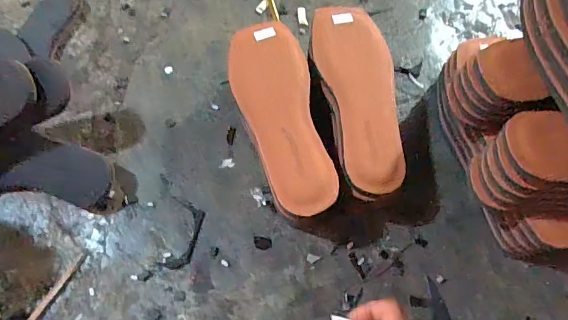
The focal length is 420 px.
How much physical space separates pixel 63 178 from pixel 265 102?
268 mm

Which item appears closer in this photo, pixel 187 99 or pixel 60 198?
pixel 60 198

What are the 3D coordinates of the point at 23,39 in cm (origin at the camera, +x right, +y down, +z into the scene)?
(-36.7, -16.9, 58.7)

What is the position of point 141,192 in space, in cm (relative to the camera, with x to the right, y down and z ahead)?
(-17.1, 3.8, 49.9)

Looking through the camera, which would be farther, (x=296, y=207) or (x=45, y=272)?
(x=45, y=272)

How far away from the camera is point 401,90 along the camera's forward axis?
0.569 metres

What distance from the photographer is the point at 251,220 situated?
1.596 ft

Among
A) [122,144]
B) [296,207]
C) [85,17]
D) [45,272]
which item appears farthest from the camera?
[85,17]

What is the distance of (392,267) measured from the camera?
0.473 m

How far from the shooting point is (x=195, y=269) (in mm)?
464

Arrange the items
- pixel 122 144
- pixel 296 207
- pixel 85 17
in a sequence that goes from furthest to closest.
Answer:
pixel 85 17 > pixel 122 144 > pixel 296 207

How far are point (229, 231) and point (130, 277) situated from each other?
11.8 centimetres

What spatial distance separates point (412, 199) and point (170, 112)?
326mm

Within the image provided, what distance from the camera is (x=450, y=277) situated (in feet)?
1.542

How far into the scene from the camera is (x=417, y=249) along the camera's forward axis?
480 millimetres

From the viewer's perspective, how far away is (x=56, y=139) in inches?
20.36

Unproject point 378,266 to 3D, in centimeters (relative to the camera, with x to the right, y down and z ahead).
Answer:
(10.7, 12.1, 47.3)

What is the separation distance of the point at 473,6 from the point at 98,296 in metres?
0.653

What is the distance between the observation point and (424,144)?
1.728 ft

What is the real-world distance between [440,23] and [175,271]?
0.508 meters

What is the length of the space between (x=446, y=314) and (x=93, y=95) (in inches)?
20.17

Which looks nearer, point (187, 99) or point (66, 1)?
point (187, 99)

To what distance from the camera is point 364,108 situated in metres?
0.450
